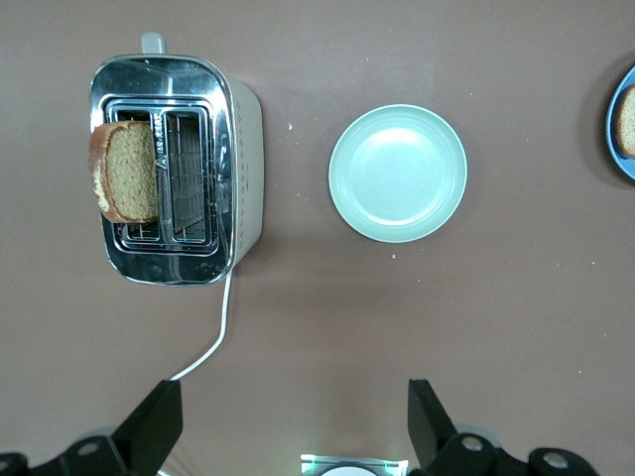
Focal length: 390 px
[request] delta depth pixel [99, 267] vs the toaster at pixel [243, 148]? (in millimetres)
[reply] approx. 194 millimeters
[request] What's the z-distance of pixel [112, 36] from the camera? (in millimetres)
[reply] approx. 548 millimeters
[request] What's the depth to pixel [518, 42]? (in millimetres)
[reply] approx. 529 millimeters
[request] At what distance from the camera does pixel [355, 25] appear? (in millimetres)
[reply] approx. 532 millimeters
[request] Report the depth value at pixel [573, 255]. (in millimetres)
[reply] approx. 598 millimeters
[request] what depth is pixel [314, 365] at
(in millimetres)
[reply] approx. 662 millimeters
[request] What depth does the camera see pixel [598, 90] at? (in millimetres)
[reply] approx. 540 millimeters
